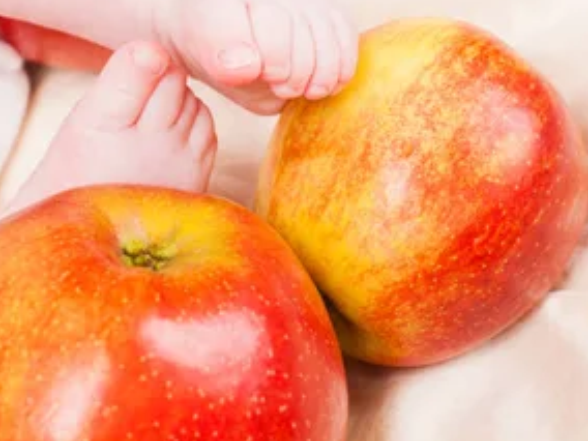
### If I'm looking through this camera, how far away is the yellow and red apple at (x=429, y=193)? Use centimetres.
45.8 centimetres

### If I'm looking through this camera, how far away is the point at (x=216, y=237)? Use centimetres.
43.7 centimetres

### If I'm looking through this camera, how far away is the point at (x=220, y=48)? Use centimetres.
48.3 centimetres

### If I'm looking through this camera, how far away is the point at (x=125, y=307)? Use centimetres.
40.9 centimetres

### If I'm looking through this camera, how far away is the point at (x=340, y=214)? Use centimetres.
46.4 centimetres

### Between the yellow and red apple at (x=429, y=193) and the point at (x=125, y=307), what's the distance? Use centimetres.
8.2 centimetres

